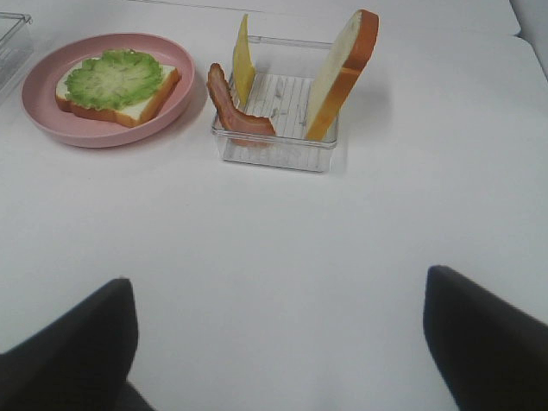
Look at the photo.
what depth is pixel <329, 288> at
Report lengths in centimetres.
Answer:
Somewhere near 39 cm.
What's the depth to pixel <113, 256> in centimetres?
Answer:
I'd say 41 cm.
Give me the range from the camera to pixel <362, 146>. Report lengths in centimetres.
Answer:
Depth: 50 cm.
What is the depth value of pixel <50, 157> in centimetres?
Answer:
Roughly 48 cm.
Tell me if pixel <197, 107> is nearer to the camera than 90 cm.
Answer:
Yes
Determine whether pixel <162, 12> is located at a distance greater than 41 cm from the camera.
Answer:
Yes
